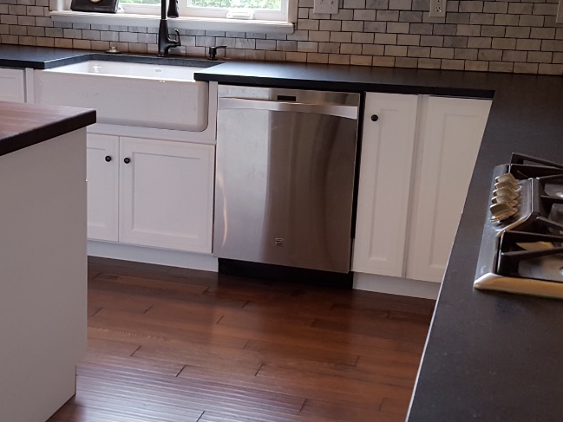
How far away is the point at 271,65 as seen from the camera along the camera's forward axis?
3996 millimetres

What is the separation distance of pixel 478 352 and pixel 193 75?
294 centimetres

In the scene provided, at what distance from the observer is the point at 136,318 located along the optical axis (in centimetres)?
338

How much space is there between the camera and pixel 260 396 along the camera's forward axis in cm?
283

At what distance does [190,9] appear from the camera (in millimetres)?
4280

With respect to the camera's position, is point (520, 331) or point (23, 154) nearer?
point (520, 331)

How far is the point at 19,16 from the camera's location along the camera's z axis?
4425mm

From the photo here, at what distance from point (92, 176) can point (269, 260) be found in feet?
2.86

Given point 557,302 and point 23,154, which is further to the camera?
point 23,154

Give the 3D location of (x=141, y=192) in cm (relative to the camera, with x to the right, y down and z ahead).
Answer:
(-61, -8, 387)

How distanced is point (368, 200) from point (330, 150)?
0.26 m

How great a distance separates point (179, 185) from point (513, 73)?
154cm

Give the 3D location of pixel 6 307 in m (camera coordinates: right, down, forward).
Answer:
(-0.71, 0.25, 2.26)

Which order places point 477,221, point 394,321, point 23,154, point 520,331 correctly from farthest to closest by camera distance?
point 394,321
point 23,154
point 477,221
point 520,331

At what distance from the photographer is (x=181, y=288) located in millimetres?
3738

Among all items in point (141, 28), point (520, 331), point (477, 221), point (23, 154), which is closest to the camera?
point (520, 331)

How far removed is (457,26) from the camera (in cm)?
397

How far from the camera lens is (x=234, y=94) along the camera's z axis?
3.65 meters

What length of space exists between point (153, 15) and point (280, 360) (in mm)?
1995

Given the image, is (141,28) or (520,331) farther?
(141,28)

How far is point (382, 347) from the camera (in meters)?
3.28

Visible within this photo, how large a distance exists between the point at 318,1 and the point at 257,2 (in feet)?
1.05

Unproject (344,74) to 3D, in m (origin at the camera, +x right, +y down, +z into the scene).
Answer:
(0.26, -0.57, 3.75)
